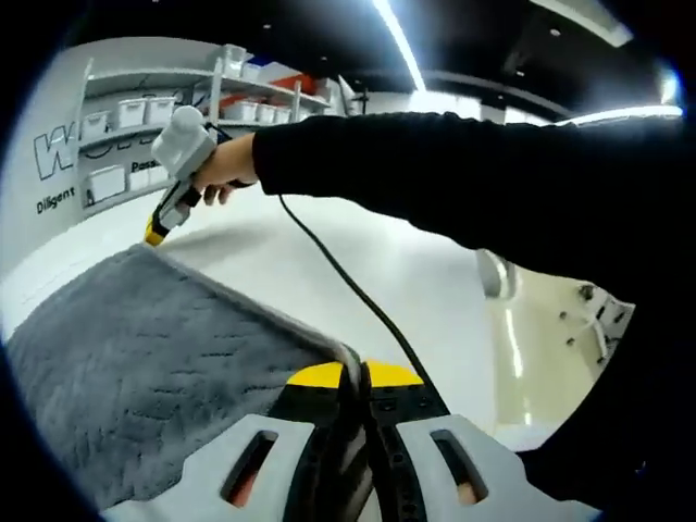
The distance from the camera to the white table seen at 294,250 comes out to 0.318 m.
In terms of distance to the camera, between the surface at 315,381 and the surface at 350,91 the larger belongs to the surface at 350,91.
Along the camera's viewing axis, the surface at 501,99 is 3.506 m out.
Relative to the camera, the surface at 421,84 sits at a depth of 3.747 m.
